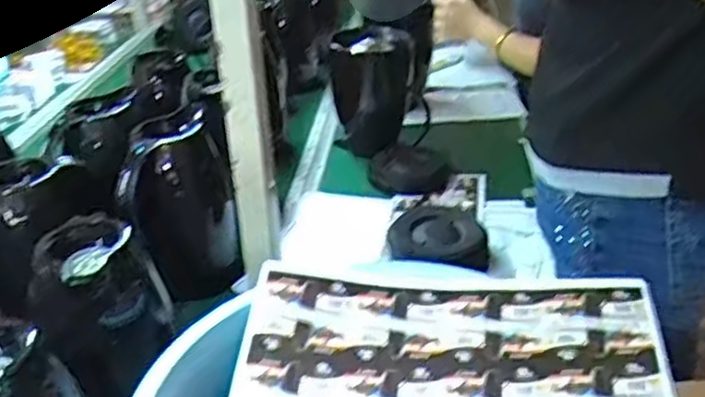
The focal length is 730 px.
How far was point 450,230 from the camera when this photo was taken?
0.91 m

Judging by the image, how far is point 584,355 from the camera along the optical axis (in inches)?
22.52

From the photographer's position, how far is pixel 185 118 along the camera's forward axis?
0.85 meters

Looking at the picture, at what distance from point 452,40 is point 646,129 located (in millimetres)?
756

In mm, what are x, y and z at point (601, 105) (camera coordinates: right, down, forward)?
(300, -112, 879)

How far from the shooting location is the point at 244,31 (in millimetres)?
627

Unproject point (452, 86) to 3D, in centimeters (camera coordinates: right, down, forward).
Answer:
(21.1, -23.6, 153.0)

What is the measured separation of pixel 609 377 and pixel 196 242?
1.624 ft

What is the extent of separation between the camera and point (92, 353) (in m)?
0.62

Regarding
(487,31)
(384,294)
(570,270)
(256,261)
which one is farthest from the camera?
(487,31)

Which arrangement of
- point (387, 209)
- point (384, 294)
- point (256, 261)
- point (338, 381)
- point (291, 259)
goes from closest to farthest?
point (338, 381) → point (384, 294) → point (256, 261) → point (291, 259) → point (387, 209)

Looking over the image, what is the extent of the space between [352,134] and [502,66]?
47.7 cm

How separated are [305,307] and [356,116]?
1.900 feet

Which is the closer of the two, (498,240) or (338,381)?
(338,381)

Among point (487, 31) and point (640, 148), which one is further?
point (487, 31)

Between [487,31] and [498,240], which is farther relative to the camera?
[487,31]

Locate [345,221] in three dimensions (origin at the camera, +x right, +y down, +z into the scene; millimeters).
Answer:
(-10, 32, 1020)

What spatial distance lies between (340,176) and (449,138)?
0.25 metres

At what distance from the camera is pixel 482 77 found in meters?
1.50

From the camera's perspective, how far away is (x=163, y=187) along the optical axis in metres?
0.82

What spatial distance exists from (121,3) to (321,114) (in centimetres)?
103.0

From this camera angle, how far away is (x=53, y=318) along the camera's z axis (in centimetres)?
61.1

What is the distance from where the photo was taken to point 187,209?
2.782ft
